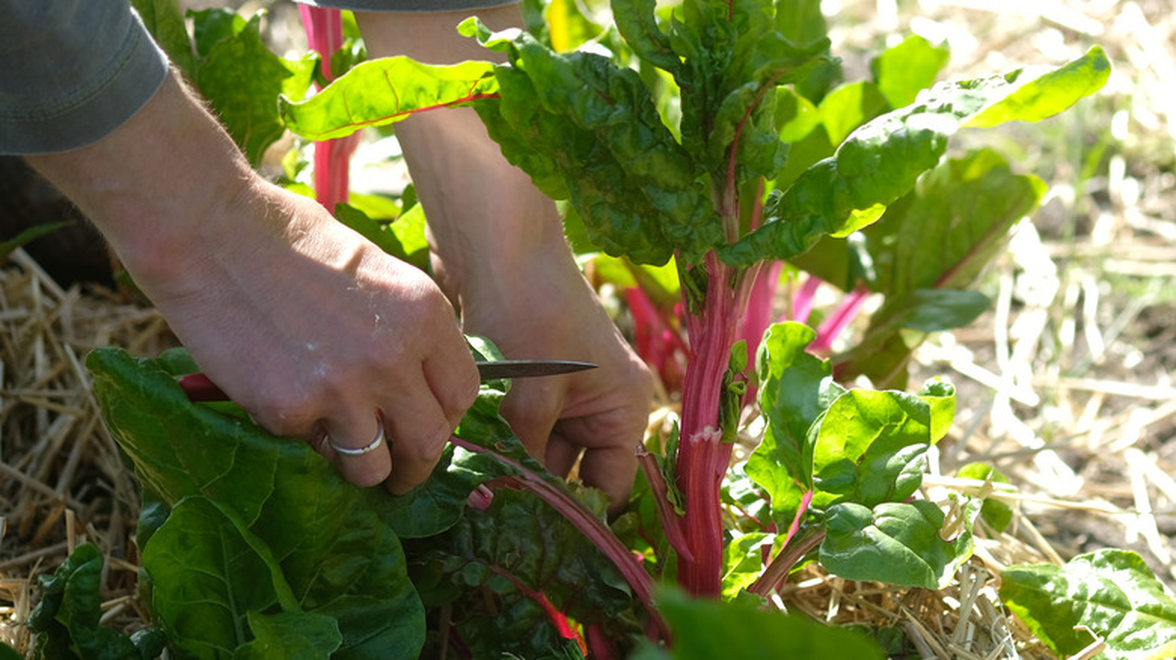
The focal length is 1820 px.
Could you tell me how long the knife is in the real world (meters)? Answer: It's about 0.203 m long.
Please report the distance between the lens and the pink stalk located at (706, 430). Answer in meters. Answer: Somewhere near 0.876 m.
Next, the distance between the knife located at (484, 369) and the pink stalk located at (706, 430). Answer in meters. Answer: About 0.114 m apart.
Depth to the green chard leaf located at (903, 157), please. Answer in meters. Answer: The depth is 0.786 m.
